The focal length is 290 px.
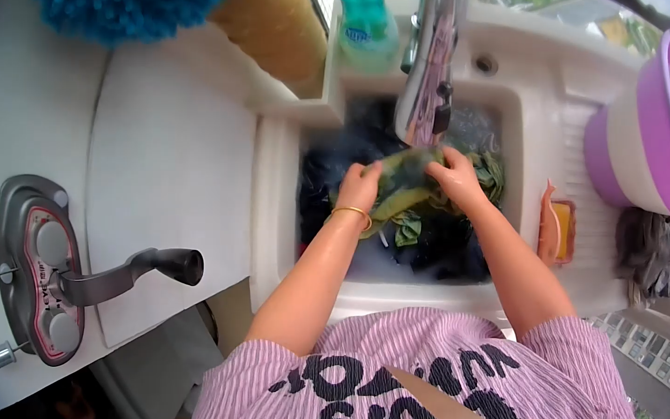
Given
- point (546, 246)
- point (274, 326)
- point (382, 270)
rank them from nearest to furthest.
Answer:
point (274, 326) → point (546, 246) → point (382, 270)

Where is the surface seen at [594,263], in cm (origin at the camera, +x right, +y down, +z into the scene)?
(54.2, 12.7, 41.3)

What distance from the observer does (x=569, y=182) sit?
1.424 ft

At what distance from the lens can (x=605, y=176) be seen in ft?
1.199

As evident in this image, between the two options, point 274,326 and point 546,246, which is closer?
point 274,326

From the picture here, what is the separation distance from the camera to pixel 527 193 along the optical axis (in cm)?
44.3

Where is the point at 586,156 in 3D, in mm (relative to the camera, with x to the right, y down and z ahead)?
(511, -105, 409)

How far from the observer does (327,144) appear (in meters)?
0.578

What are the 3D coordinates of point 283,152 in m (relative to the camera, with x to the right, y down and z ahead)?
(-0.099, -0.109, 0.537)

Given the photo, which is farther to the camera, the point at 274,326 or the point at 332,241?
the point at 332,241

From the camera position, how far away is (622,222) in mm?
380

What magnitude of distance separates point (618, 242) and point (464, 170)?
1.407ft

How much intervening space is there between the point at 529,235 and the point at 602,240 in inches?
8.29

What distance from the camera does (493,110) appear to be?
0.507m

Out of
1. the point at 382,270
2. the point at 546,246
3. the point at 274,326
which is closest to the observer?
the point at 274,326

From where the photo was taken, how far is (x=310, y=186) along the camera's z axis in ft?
1.896

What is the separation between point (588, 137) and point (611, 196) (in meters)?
0.132

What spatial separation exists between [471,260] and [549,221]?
6.95 inches

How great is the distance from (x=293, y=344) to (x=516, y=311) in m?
0.320

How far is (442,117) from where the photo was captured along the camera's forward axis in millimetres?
210

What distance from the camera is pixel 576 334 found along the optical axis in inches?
9.11

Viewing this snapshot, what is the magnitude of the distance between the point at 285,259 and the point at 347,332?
0.201 meters
